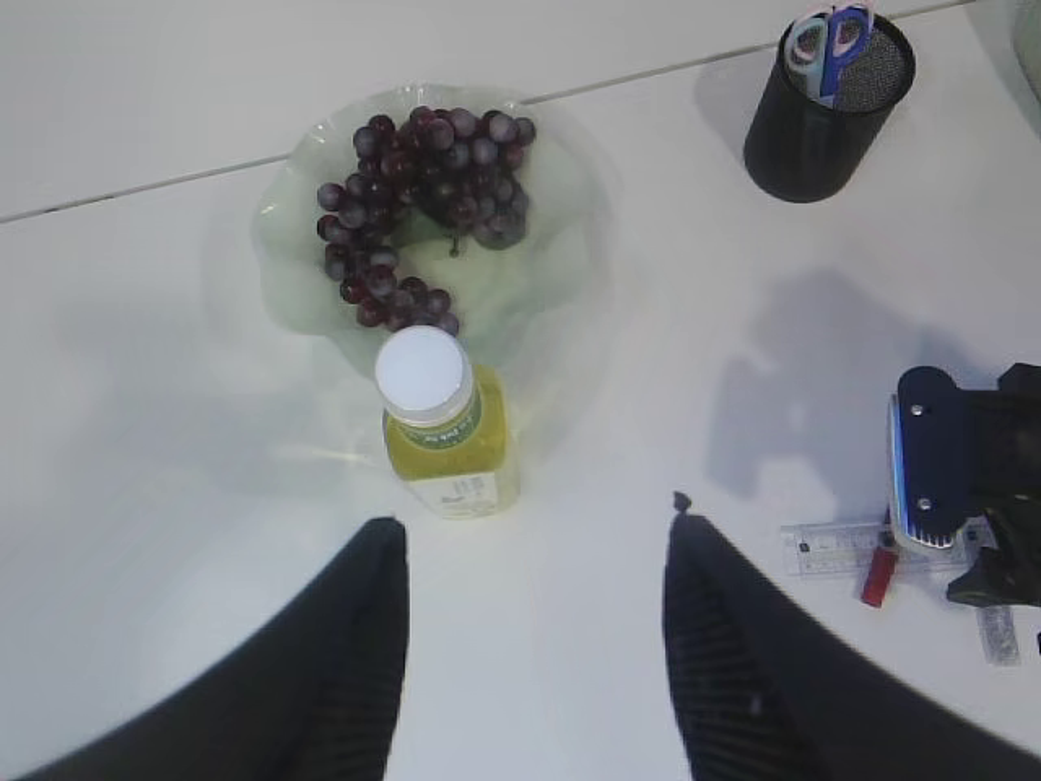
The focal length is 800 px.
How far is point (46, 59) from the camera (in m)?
0.660
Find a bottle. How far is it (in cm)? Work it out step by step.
Pixel: (446, 435)
Opposite edges: (385, 430), (504, 413)
Apparent size = √((504 - 385)² + (430 - 413)²) = 120 px
Actual size ≈ 5.9 cm
Depth = focal length × actual size / apparent size = 800 × 5.9 / 120 = 39.3 cm
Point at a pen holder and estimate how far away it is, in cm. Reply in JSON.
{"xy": [804, 147], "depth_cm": 53.0}
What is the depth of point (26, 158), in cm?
62.8
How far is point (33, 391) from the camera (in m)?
0.564
